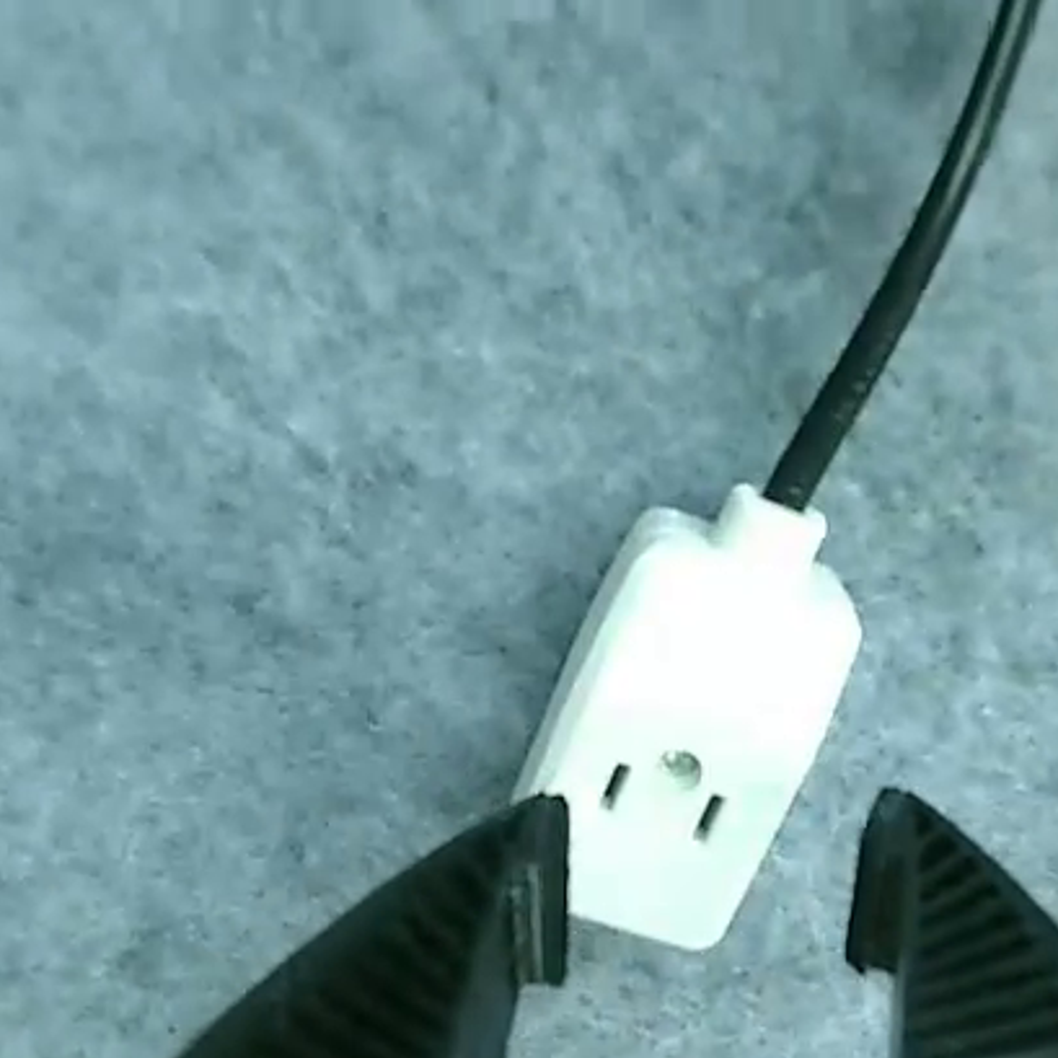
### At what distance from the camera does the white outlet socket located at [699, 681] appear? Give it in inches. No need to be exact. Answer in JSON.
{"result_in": 5}

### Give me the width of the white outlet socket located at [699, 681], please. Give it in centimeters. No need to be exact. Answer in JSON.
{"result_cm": 3}

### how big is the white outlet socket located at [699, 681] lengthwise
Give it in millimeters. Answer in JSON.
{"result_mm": 56}

